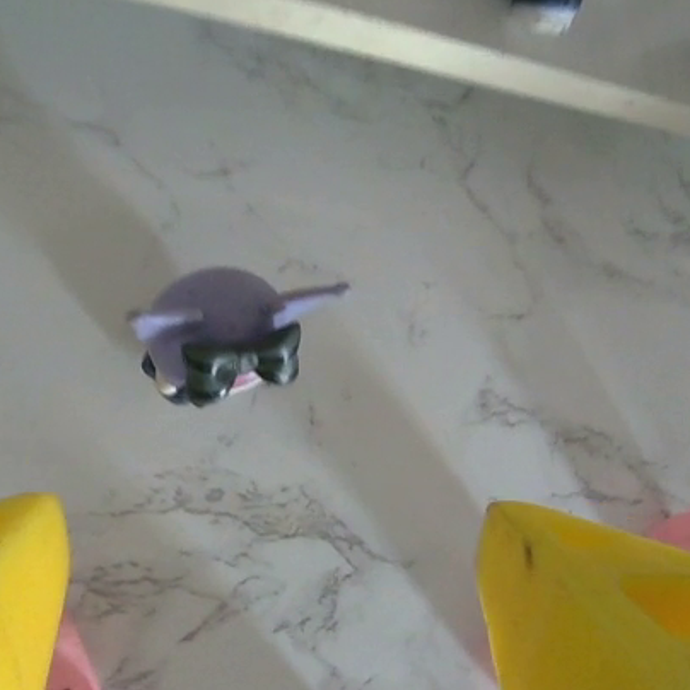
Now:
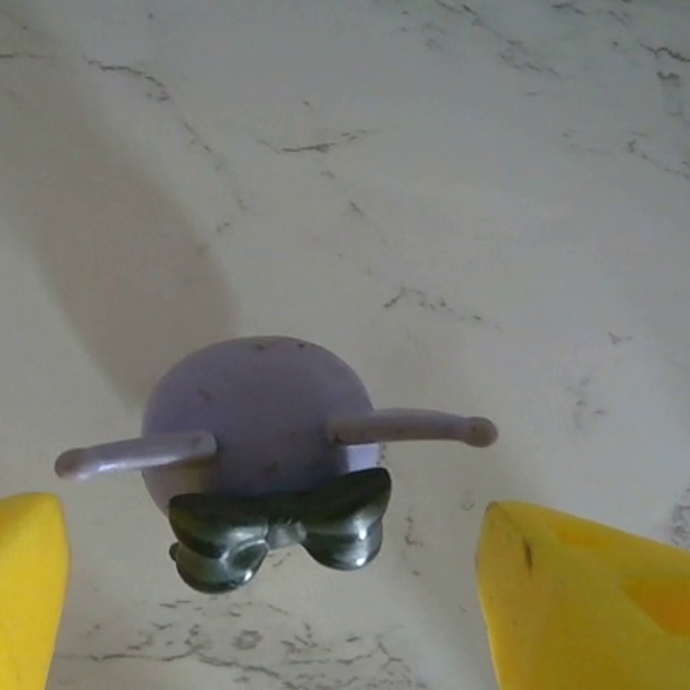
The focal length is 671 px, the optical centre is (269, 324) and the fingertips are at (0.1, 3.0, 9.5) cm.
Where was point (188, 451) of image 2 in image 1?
[188, 315]
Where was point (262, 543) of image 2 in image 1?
[233, 367]
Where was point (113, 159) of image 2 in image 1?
[87, 184]
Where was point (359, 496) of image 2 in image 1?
[282, 335]
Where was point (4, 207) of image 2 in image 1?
[17, 217]
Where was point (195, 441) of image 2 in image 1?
[188, 312]
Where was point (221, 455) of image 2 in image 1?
[205, 319]
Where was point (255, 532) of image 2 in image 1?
[229, 358]
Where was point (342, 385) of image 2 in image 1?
[265, 287]
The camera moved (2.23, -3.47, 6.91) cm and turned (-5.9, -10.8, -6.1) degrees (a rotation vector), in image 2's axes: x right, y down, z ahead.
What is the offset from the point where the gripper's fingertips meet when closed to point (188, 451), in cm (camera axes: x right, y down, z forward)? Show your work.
Match in image 1: (188, 315)
Lens distortion: small
Without the rotation = (188, 315) rotated by (5.9, 10.8, 6.1) degrees = (320, 244)
Disparity in y = 244 − 451 = -207 px
Pixels from centre = 244 − 324 = -80 px
Depth = (focal length × move down − pixels from centre × move ahead) ÷ disparity = (671 × (-3.47) − (-80) × 6.91) ÷ (-207) = (-2328.37 − (-552.8)) ÷ (-207) = -1775.57 ÷ (-207) = 8.6 cm
Right of the camera = (x − centre x) × depth ÷ focal length = (188 − 269) × 8.6 ÷ 671 = -1.0 cm
Down from the camera = (y − centre y) × depth ÷ focal length = (451 − 324) × 8.6 ÷ 671 = 1.6 cm
Offset = (right, down, depth) − fingertips = (-1.0, 1.6, 8.6) − (0.1, 3.0, 9.5) = (-1.1, -1.4, -0.9) cm
Between the fingers? maybe
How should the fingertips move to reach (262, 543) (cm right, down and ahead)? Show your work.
Match in image 1: (233, 367)
Lens distortion: small
Without the rotation = (233, 367) rotated by (5.9, 10.8, 6.1) degrees = (359, 301)
Disparity in y = 301 − 543 = -242 px
Pixels from centre = 301 − 324 = -23 px
Depth = (focal length × move down − pixels from centre × move ahead) ÷ disparity = (671 × (-3.47) − (-23) × 6.91) ÷ (-242) = (-2328.37 − (-158.93)) ÷ (-242) = -2169.44 ÷ (-242) = 9.0 cm
Right of the camera = (x − centre x) × depth ÷ focal length = (262 − 269) × 9.0 ÷ 671 = -0.1 cm
Down from the camera = (y − centre y) × depth ÷ focal length = (543 − 324) × 9.0 ÷ 671 = 2.9 cm
Offset = (right, down, depth) − fingertips = (-0.1, 2.9, 9.0) − (0.1, 3.0, 9.5) = (-0.2, -0.1, -0.5) cm
Between the fingers? yes
